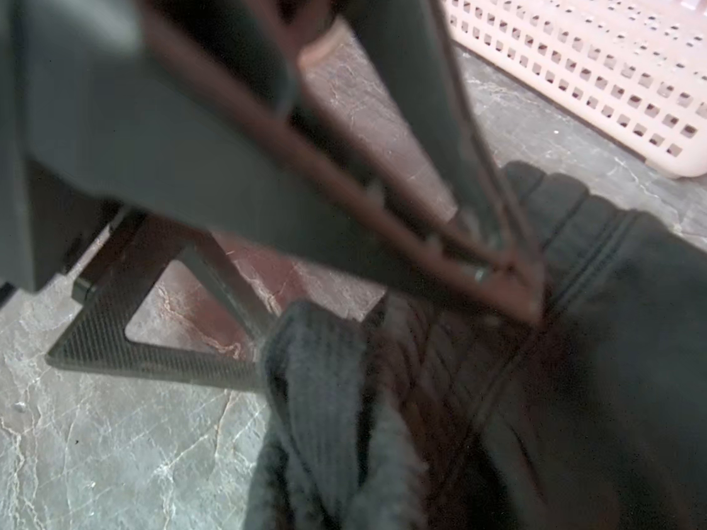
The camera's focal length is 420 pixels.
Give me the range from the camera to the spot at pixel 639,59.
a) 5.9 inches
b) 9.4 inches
b
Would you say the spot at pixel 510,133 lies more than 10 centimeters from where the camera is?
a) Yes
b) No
a
